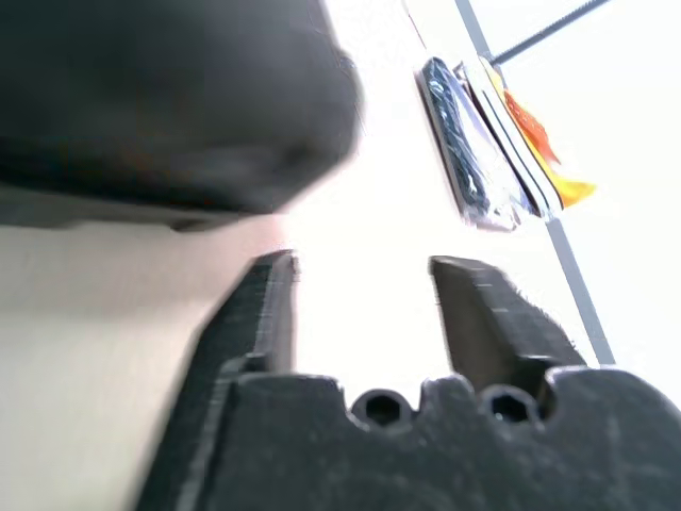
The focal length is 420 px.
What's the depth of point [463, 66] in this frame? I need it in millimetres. Around 507 mm.
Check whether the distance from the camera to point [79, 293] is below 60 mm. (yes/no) No.
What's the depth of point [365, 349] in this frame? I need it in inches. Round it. Around 7 in.
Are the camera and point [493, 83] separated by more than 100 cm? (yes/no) No.
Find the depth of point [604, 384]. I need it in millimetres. Around 56 mm.
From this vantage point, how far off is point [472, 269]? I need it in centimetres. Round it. Around 9 cm.
